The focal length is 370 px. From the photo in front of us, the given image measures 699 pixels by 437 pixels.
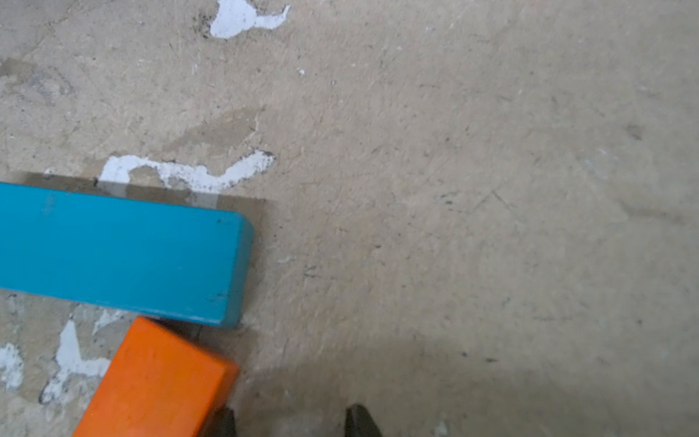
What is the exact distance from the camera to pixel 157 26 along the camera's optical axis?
13.8 centimetres

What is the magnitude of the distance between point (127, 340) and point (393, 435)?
2.89 inches

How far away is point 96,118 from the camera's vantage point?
0.409ft

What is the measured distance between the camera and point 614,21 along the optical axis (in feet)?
0.478

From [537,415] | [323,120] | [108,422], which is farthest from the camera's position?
[323,120]

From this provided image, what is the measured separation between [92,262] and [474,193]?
11.4 centimetres

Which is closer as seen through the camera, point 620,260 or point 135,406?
point 135,406

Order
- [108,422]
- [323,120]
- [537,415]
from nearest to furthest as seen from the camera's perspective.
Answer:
[108,422] < [537,415] < [323,120]

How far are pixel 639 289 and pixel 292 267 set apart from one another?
9.5 centimetres

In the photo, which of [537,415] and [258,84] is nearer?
[537,415]

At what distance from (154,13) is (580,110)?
0.518 ft

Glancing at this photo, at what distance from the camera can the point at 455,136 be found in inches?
5.08

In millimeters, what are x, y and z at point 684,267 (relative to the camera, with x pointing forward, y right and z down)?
(120, 89, 12)

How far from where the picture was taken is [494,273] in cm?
11.6

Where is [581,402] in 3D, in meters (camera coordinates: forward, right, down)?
(0.107, 0.057, 0.044)

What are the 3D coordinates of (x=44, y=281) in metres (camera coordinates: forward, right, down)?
(0.092, -0.085, 0.017)

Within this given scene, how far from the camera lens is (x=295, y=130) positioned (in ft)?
0.416

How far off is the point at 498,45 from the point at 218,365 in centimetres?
13.3

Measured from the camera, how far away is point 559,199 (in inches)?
4.87

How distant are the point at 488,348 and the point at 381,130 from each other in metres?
0.069

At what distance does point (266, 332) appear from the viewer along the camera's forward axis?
10.6cm

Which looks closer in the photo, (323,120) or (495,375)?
(495,375)

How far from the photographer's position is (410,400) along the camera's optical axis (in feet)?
0.341
